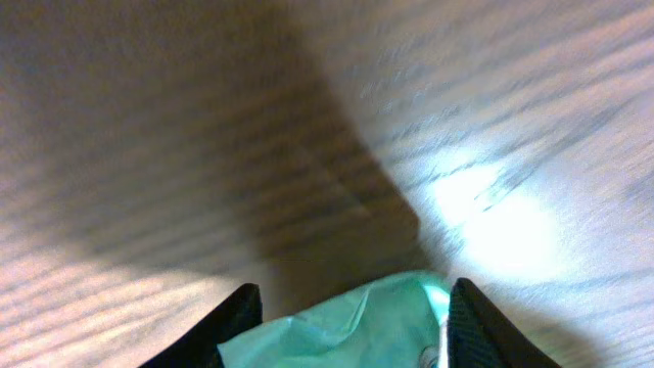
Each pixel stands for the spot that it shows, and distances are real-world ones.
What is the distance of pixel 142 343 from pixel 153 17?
0.108 m

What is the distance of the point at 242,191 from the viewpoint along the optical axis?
98mm

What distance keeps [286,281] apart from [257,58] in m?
0.070

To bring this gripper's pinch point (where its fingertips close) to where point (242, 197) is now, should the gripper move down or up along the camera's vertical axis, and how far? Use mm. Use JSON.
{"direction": "up", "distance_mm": 30}

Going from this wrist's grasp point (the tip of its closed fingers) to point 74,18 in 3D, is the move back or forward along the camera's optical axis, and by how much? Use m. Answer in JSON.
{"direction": "back", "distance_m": 0.018}

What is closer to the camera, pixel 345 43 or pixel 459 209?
pixel 345 43

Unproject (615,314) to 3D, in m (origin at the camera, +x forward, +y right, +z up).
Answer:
(0.131, 0.114, -0.052)

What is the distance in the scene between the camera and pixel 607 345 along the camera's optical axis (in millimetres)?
138

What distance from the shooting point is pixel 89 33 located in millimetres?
79

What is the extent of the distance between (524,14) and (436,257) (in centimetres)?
7.5

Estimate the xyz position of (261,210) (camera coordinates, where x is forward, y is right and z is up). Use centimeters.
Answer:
(10.1, -2.1, -0.8)

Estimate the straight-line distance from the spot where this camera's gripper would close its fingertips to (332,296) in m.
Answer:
0.021

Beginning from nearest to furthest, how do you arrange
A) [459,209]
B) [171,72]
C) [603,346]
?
[171,72]
[459,209]
[603,346]

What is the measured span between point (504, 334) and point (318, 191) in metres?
0.058

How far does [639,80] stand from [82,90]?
0.497 ft

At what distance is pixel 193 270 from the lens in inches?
4.23

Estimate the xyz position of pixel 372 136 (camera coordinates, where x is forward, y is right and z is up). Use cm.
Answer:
(9.4, 1.2, 1.4)

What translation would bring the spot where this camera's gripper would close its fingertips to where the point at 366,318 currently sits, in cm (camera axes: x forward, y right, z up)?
(0.9, 1.3, -0.9)

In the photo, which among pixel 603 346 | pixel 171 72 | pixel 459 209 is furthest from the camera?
pixel 603 346

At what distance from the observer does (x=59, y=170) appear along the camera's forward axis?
0.299 feet

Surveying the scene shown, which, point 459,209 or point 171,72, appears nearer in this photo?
point 171,72

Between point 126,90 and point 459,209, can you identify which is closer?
point 126,90

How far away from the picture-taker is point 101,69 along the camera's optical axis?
0.270 feet

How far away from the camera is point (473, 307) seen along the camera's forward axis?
7.8 cm

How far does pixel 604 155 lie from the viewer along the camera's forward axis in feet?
0.335

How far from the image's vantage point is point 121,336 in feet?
0.381

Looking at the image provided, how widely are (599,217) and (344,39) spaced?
103 millimetres
